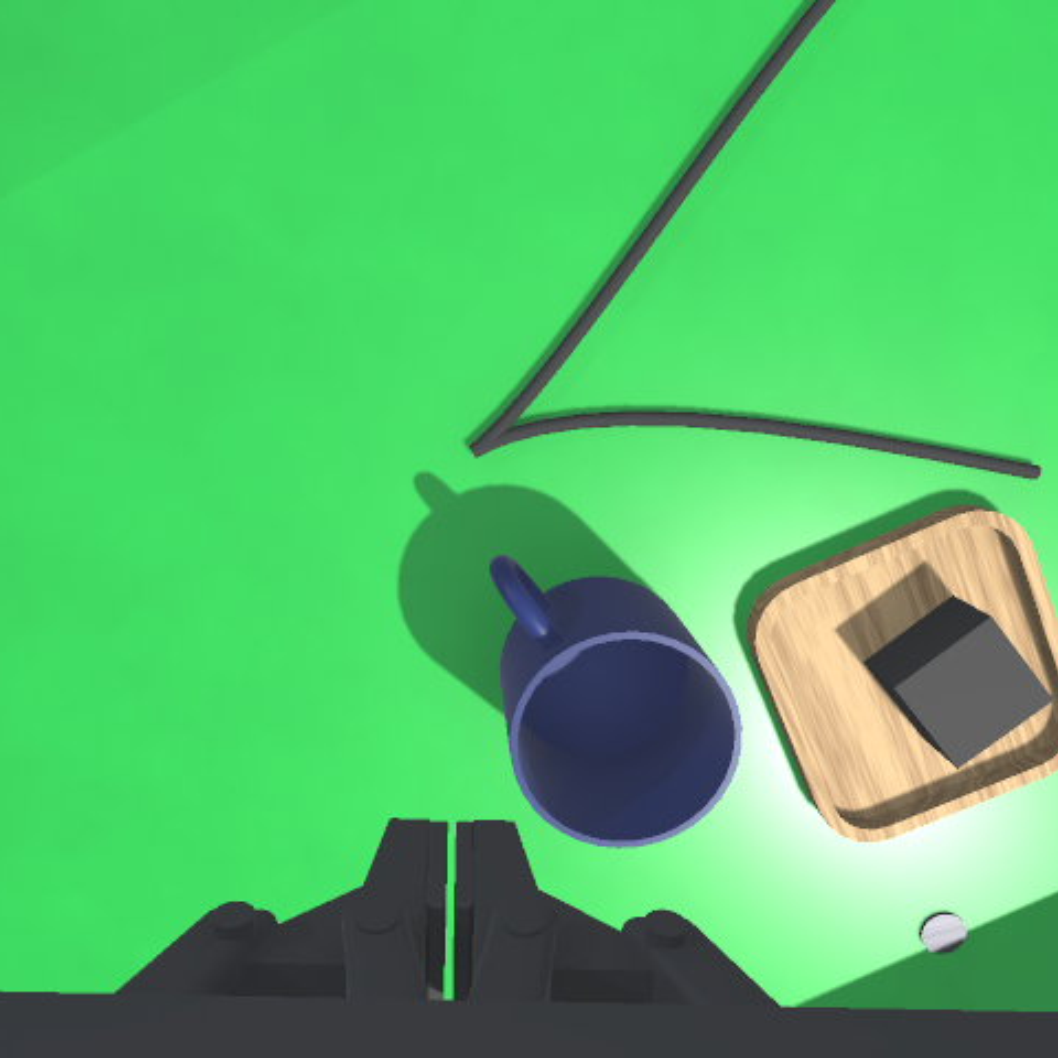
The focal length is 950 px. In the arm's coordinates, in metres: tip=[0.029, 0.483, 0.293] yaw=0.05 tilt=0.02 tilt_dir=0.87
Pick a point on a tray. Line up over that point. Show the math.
Tray: pixel (858, 717)
Going straight down, the gripper lands at: (451, 481)
Gap right in the image ≈ 0.197 m
Gap up in the image ≈ -0.109 m
Image right, in the arm's axes = (cos(yaw), sin(yaw)) = (cos(0.05), sin(0.05)) = (0.999, 0.050)
Image up, in the arm's axes = (-sin(yaw), cos(yaw)) = (-0.050, 0.999)
Move = gap right · image right + gap up · image up = 0.197 · (0.999, 0.050) + (-0.109) · (-0.050, 0.999) = (0.202, -0.099) m
Goal = tip + move = (0.029, 0.483) + (0.202, -0.099) = (0.231, 0.384) m
Distance to move = √(0.202² + (-0.099)²) = 0.225 m
Already lined up (within 0.02 m)? 0.225 ≥ 0.02, so no
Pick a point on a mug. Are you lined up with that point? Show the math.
Mug: pixel (611, 710)
Going straight down, the gripper lands at: (451, 481)
Gap right in the image ≈ 0.079 m
Gap up in the image ≈ -0.107 m
Image right, in the arm's axes = (cos(yaw), sin(yaw)) = (cos(0.05), sin(0.05)) = (0.999, 0.050)
Image up, in the arm's axes = (-sin(yaw), cos(yaw)) = (-0.050, 0.999)
Move = gap right · image right + gap up · image up = 0.079 · (0.999, 0.050) + (-0.107) · (-0.050, 0.999) = (0.084, -0.103) m
Goal = tip + move = (0.029, 0.483) + (0.084, -0.103) = (0.113, 0.380) m
Distance to move = √(0.084² + (-0.103)²) = 0.133 m
Lined up (within 0.02 m)? 0.133 ≥ 0.02, so no
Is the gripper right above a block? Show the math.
Block: pixel (957, 679)
Going straight down, the gripper lands at: (451, 481)
Gap right in the image ≈ 0.223 m
Gap up in the image ≈ -0.076 m
Image right, in the arm's axes = (cos(yaw), sin(yaw)) = (cos(0.05), sin(0.05)) = (0.999, 0.050)
Image up, in the arm's axes = (-sin(yaw), cos(yaw)) = (-0.050, 0.999)
Move = gap right · image right + gap up · image up = 0.223 · (0.999, 0.050) + (-0.076) · (-0.050, 0.999) = (0.227, -0.065) m
Goal = tip + move = (0.029, 0.483) + (0.227, -0.065) = (0.256, 0.418) m
Distance to move = √(0.227² + (-0.065)²) = 0.236 m
Lined up (within 0.02 m)? 0.236 ≥ 0.02, so no
